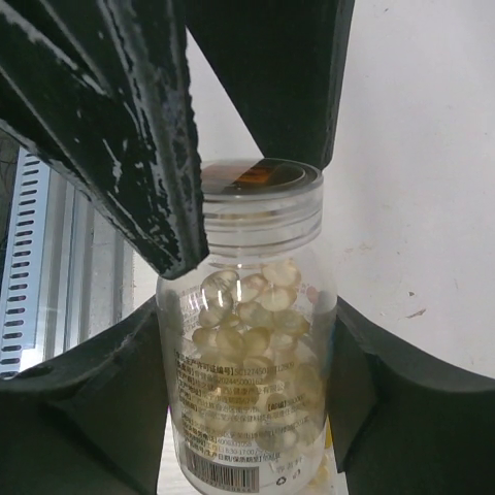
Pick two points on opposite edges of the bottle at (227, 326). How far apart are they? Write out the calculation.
True span ≈ 4.7 cm
Edges: (160, 326), (332, 326)
Apparent span = 332 − 160 = 172 px
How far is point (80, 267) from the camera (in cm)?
36.7
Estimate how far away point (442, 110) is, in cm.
37.3
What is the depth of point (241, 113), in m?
0.112
